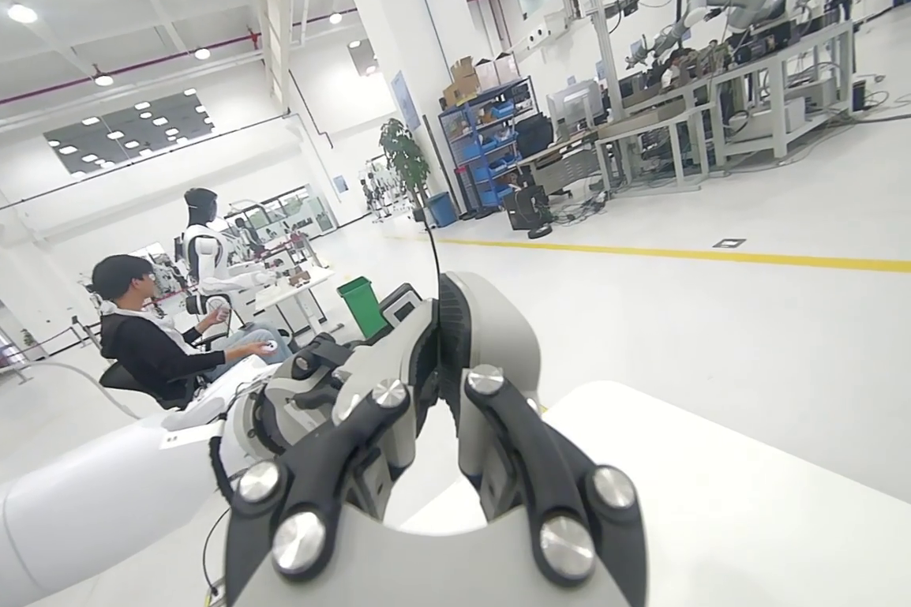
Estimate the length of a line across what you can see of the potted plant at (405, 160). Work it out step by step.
Actual span: about 130.5 cm
Edges: (385, 123), (426, 199)
Span in pixels = sqrt((426 - 385)^2 + (199 - 123)^2) = 86 px
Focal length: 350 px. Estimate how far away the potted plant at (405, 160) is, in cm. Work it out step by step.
Depth = focal length * actual span / span in pixels = 350 * 130.5 / 86 = 531.1 cm
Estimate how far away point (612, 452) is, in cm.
43.8
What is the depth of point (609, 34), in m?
3.81
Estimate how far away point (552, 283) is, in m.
2.50
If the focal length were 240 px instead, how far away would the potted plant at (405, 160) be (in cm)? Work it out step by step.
Depth = focal length * actual span / span in pixels = 240 * 130.5 / 86 = 364.2 cm
